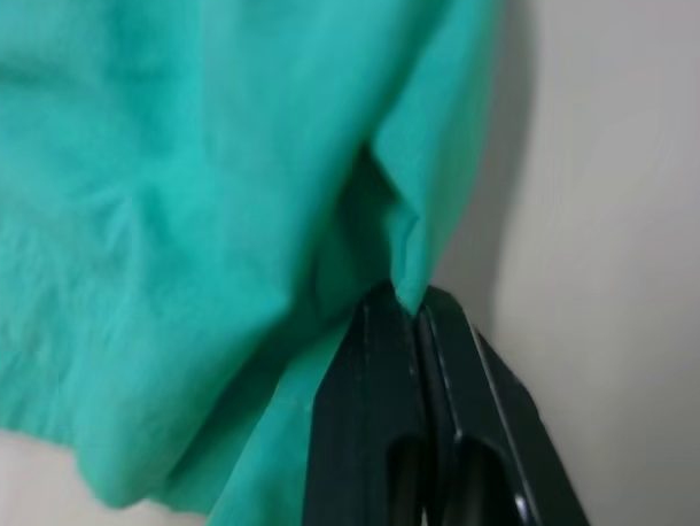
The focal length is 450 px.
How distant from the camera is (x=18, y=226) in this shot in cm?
12.5

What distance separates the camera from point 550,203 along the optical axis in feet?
0.288

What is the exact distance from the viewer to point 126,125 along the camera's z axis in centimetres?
10.8

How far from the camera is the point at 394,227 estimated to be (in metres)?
0.080

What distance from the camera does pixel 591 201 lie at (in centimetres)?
8.6

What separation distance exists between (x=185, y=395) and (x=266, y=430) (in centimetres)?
1.8

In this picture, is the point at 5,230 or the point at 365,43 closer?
the point at 365,43

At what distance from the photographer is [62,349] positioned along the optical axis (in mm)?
128

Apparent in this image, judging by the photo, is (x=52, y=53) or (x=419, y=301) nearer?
(x=419, y=301)

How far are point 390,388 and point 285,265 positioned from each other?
29 mm

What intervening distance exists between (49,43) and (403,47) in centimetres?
9.4

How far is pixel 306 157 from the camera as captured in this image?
0.074 m

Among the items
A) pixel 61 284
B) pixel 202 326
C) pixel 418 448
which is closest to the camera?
pixel 418 448

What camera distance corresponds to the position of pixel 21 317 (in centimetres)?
13.2

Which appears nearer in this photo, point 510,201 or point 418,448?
point 418,448

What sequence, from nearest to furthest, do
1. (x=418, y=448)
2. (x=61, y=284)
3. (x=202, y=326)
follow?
(x=418, y=448), (x=202, y=326), (x=61, y=284)

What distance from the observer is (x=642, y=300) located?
0.270 feet

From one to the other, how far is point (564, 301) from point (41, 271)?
13.5cm

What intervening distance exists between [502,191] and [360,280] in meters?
0.033

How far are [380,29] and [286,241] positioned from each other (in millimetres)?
38

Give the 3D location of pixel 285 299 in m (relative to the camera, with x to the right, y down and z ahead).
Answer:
(-0.012, 0.006, 0.080)

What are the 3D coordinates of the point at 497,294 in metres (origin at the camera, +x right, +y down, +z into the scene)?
(0.030, 0.006, 0.091)

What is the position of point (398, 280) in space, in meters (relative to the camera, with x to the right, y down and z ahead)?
(0.008, 0.003, 0.078)
